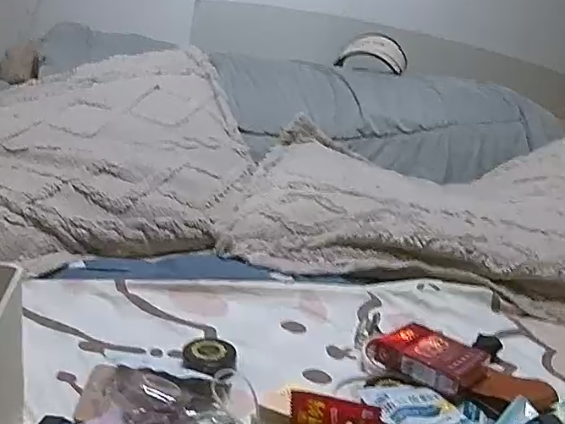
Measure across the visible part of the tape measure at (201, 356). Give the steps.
Physical size ≈ 4.7 cm
Edges: (183, 356), (236, 356)
Size in the image = 236 - 183 = 53 px
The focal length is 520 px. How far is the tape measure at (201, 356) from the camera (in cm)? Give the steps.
Depth = focal length × physical size / size in the image = 520 × 4.7 / 53 = 46.1 cm
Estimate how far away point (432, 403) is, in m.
0.391
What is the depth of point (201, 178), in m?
0.766
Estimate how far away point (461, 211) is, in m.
0.720
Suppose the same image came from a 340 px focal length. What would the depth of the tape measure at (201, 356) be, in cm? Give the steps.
Depth = focal length × physical size / size in the image = 340 × 4.7 / 53 = 30.2 cm
